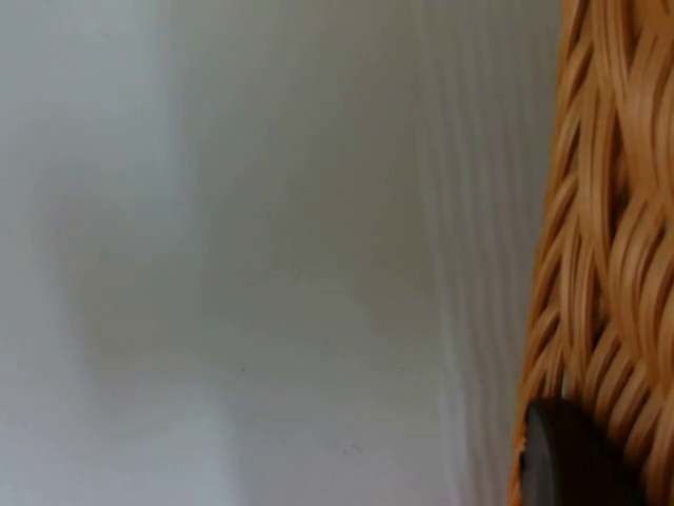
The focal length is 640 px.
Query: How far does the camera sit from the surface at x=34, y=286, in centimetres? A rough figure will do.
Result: The surface at x=34, y=286 sits about 12 centimetres away.
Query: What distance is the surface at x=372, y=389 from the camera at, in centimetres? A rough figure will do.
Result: Roughly 15 centimetres.
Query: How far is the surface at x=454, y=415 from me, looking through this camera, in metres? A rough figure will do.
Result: Roughly 0.15 metres.
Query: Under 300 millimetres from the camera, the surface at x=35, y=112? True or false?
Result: true
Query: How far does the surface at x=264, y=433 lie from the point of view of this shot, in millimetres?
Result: 138 millimetres, roughly.
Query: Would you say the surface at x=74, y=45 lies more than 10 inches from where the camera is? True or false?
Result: false
